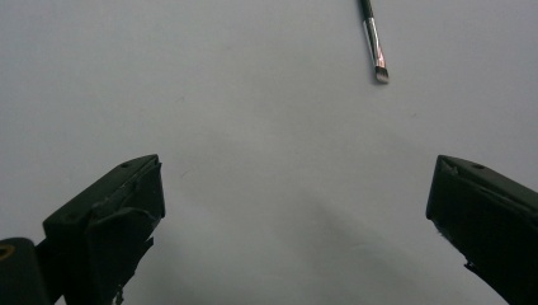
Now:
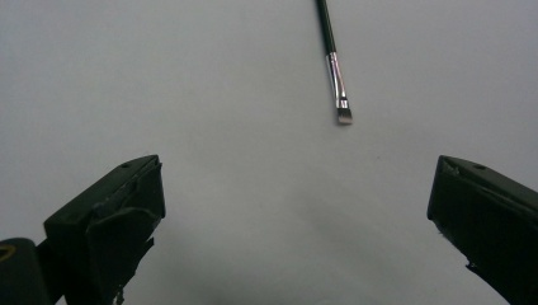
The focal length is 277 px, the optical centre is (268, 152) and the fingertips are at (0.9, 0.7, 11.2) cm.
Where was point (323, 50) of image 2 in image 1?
[361, 16]
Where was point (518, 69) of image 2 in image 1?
out of view
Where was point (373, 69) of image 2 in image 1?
[410, 36]
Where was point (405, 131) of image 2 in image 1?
[441, 93]
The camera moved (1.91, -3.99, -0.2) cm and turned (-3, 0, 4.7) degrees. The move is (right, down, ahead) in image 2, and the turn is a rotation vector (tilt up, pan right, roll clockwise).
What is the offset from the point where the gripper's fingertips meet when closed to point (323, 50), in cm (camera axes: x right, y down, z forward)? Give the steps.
Match in image 1: (361, 16)
Lens distortion: small
Corrected for the turn = (361, 16) rotated by (3, 0, -4.7) degrees = (351, -10)
Disparity in y = -10 - 50 = -60 px
Pixels from centre = -10 - 152 = -162 px
Depth = (focal length * move down - pixels from centre * move ahead) / disparity = (277 * (-3.99) - (-162) * (-0.2)) / (-60) = (-1105.23 - 32.4) / (-60) = -1137.63 / (-60) = 19.0 cm
Right of the camera = (x - centre x) * depth / focal length = (323 - 268) * 19.0 / 277 = 3.8 cm
Down from the camera = (y - centre y) * depth / focal length = (50 - 152) * 19.0 / 277 = -7.0 cm
From the fingertips = (right, down, depth) - fingertips = (3.8, -7.0, 19.0) - (0.9, 0.7, 11.2) = (2.9, -7.7, 7.8) cm
Is that point where the fingertips would close? no
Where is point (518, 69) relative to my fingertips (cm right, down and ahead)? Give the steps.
Match in image 1: out of view, so can't triangulate
Depth by eye: about 17.2 cm
Right of the camera: about 15.7 cm
Down from the camera: about -5.2 cm
From the fingertips = (right, down, depth) - fingertips = (15.7, -5.2, 17.2) - (0.9, 0.7, 11.2) = (14.8, -5.9, 6.0) cm
Is that point where the fingertips would close? no
